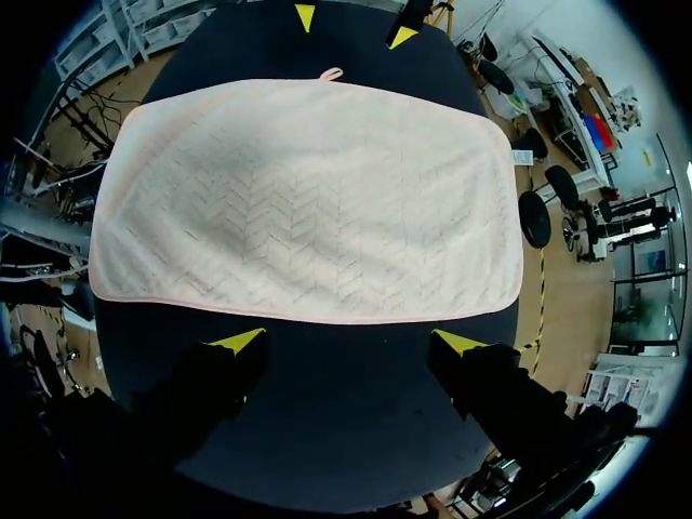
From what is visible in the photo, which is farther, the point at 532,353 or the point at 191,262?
the point at 532,353

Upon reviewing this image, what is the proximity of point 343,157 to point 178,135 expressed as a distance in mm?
251

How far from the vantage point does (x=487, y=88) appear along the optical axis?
120.1 centimetres

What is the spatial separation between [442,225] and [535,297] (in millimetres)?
1567

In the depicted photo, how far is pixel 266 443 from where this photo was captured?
0.204 metres

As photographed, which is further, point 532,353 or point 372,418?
point 532,353

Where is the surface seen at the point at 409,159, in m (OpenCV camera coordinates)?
(0.079, -0.134, 0.286)

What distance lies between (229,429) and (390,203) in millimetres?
358

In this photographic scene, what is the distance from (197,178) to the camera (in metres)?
0.227

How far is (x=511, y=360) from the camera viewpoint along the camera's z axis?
60 mm

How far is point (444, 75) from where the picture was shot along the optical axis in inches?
12.79

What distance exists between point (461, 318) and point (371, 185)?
0.210 meters

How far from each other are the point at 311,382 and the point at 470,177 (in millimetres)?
358

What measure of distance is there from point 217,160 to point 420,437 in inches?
18.52

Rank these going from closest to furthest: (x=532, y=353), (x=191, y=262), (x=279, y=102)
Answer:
(x=191, y=262)
(x=279, y=102)
(x=532, y=353)

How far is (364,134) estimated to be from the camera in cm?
27.8

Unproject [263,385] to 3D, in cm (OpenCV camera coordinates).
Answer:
(-10.1, 14.6, 21.7)

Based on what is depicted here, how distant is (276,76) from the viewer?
260mm

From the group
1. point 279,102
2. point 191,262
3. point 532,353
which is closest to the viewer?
point 191,262

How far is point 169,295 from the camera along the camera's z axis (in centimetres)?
20.1

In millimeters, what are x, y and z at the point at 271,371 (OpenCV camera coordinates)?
(-89, 128, 221)

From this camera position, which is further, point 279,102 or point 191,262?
point 279,102

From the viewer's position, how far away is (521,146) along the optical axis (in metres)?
1.168
